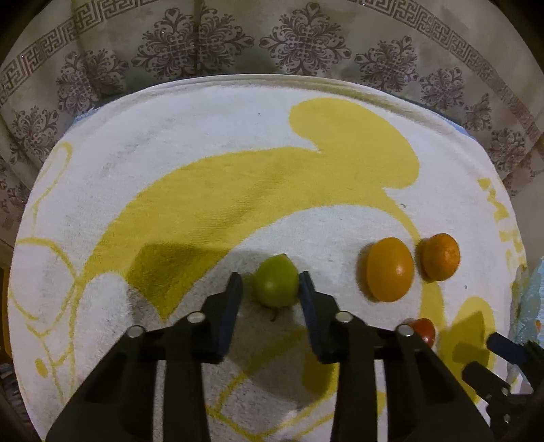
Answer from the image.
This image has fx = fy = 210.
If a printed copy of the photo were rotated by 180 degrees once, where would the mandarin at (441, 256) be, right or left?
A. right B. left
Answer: B
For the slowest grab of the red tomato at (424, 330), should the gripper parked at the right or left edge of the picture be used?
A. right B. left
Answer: B
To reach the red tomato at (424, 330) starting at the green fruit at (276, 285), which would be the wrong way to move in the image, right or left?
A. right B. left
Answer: B
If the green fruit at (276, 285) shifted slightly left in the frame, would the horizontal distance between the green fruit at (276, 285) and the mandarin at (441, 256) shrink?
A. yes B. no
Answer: B
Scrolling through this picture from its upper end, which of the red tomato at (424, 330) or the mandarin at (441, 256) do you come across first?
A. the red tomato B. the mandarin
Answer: B
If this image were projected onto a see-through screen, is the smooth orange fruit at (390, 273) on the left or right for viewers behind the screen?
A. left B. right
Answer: A
